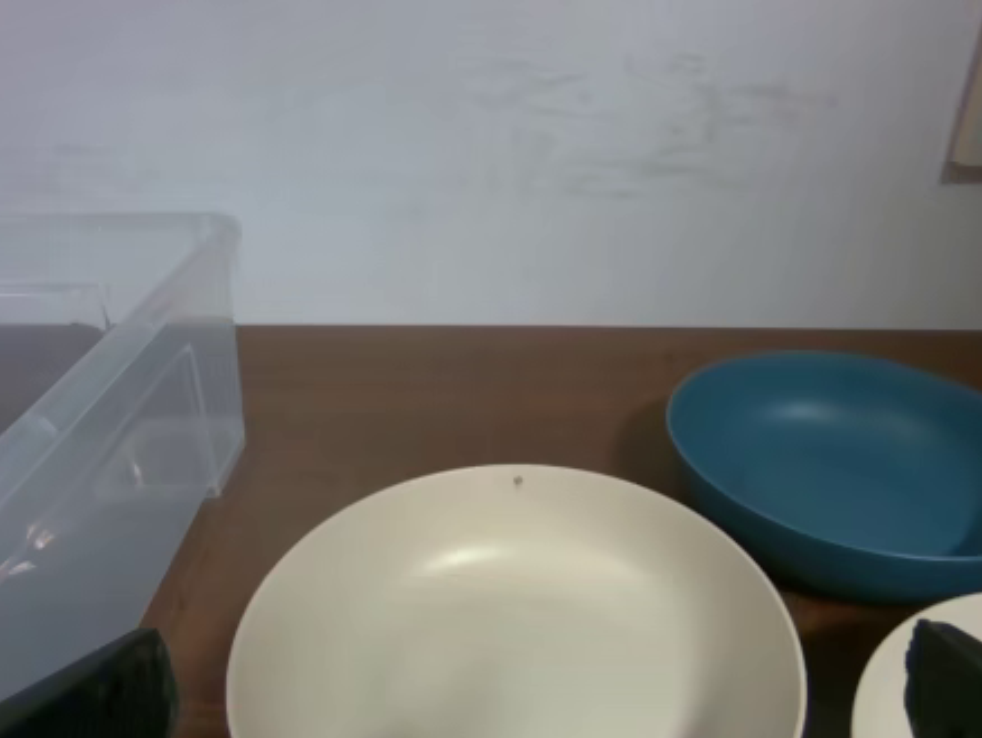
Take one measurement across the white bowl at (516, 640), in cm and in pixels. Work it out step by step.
True span ≈ 20.1 cm
Edge pixels: (236, 637), (797, 637)
Span in the image = 797 - 236 = 561 px
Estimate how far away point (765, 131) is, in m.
0.54
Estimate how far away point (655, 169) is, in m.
0.56
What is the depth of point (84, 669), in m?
0.08
